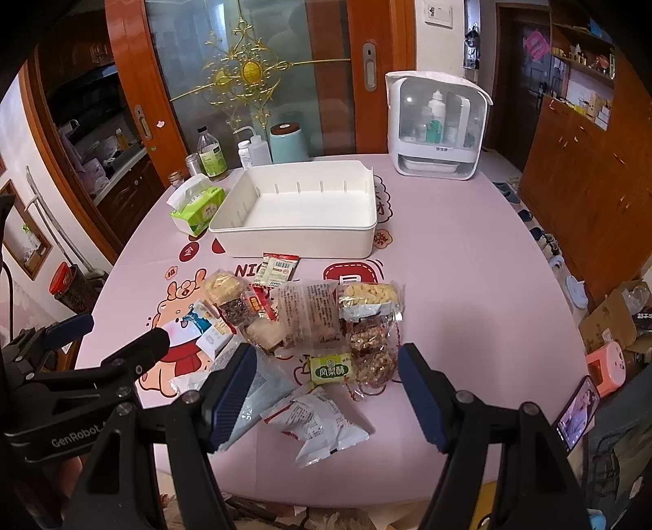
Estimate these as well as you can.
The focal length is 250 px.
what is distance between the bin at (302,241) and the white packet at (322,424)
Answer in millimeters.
300mm
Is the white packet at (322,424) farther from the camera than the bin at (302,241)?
Nope
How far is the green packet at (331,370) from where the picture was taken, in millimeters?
327mm
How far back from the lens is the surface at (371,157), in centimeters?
72cm
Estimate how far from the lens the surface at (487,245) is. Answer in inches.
18in
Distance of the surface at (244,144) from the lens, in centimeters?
67cm
